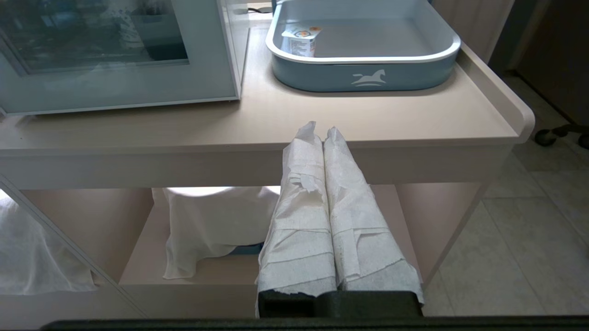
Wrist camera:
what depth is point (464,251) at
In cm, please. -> 126 centimeters
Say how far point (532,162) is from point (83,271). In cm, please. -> 202 centimeters
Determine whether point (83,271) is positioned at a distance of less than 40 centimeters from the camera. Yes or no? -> No
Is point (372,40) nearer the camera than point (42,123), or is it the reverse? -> Point (42,123)
